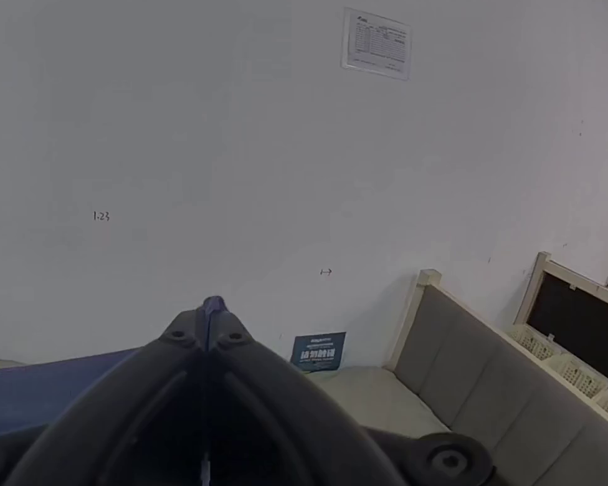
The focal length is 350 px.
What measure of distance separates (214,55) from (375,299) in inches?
32.88

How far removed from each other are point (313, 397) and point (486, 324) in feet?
3.10

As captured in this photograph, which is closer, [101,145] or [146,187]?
[101,145]

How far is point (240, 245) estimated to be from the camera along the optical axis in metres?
0.88

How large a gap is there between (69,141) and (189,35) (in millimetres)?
372

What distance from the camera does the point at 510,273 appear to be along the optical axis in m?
1.38

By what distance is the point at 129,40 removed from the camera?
0.61m

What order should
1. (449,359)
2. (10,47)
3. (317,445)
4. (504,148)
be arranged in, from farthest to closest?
(504,148), (449,359), (10,47), (317,445)

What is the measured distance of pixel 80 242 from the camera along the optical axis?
0.73 meters

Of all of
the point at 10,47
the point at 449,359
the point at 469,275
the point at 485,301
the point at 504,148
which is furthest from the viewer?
the point at 485,301

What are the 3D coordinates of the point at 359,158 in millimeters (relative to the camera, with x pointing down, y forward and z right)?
(-216, 923, 152)

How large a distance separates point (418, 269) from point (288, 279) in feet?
1.46

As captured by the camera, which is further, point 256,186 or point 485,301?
point 485,301

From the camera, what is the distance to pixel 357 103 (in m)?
0.87

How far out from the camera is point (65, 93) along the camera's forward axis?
598mm

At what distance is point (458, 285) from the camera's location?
124.9cm

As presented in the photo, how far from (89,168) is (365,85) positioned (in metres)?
0.72

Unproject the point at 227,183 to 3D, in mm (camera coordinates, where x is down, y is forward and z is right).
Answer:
(-139, 813, -179)

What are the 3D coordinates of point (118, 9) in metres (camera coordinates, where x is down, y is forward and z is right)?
(-0.507, 0.575, -0.391)

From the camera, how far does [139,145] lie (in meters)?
0.70

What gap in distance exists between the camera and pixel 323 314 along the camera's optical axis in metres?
1.05

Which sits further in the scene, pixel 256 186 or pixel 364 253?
pixel 364 253

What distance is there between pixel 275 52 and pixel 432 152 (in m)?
0.56
